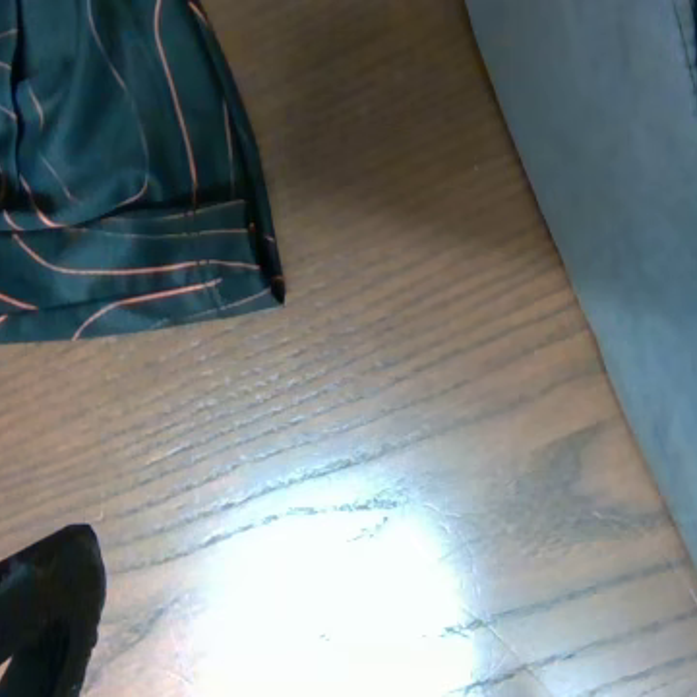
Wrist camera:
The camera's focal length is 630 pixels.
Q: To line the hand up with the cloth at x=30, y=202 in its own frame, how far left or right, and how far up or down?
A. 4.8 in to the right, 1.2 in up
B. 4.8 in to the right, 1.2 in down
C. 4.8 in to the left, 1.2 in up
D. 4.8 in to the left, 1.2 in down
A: C
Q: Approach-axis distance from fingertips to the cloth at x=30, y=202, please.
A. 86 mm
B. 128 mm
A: B
